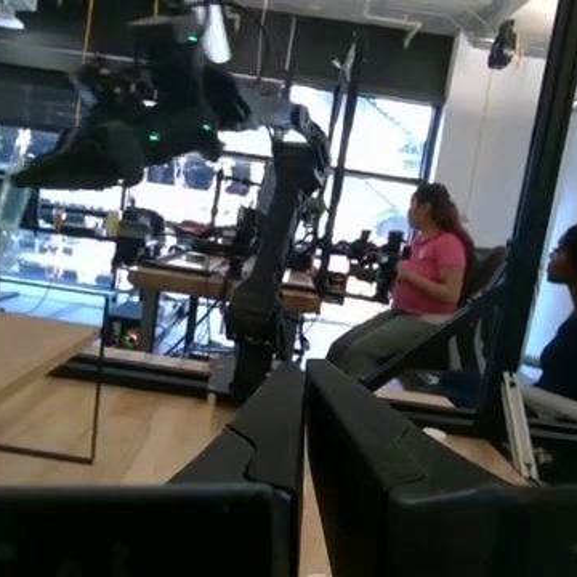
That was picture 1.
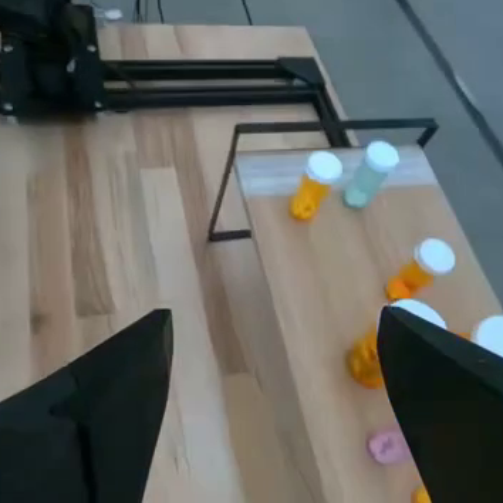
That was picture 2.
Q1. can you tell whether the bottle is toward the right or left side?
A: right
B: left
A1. A: right

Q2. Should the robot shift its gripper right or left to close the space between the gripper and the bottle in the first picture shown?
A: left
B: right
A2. A: left

